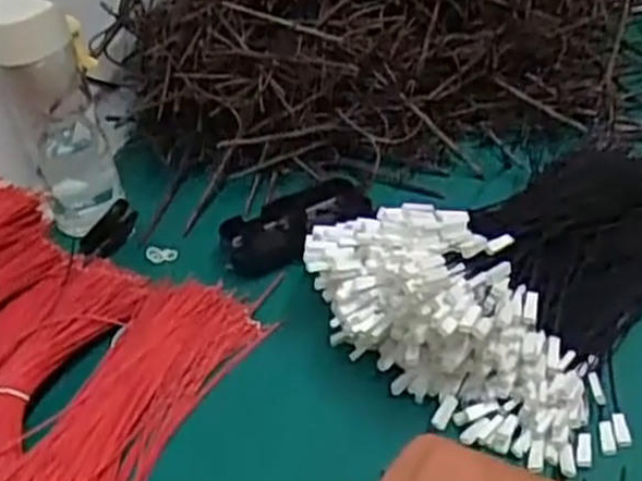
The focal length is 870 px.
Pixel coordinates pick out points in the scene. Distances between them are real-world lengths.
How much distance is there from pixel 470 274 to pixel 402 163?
236 millimetres

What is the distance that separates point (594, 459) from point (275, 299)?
23.3 cm

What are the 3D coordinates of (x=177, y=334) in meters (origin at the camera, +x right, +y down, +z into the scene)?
(-0.096, 0.063, 0.576)

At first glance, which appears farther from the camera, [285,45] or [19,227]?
[285,45]

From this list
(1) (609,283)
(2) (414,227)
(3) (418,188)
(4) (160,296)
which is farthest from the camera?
(3) (418,188)

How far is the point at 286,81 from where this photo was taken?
67.0 centimetres

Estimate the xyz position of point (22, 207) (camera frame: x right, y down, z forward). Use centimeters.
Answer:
(-20.9, -2.3, 59.8)

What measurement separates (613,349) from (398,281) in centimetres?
15.2

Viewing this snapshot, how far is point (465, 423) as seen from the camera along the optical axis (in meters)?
0.50

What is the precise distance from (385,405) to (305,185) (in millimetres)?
217

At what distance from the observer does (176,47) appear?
67.7 centimetres

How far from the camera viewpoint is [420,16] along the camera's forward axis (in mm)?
727

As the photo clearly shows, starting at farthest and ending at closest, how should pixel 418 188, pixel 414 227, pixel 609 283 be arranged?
pixel 418 188 → pixel 609 283 → pixel 414 227

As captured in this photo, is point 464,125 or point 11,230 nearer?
point 11,230

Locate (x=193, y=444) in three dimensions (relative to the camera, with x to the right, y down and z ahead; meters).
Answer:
(-0.076, 0.122, 0.516)

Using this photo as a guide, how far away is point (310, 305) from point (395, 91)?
208mm

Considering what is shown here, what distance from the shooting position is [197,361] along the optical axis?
0.57 m

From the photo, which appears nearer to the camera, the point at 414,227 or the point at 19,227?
the point at 414,227

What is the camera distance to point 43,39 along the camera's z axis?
60.6 centimetres

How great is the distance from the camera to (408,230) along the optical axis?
1.626 feet

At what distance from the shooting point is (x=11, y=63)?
611 mm

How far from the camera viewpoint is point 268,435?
0.52 meters

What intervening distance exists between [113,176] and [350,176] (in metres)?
0.19
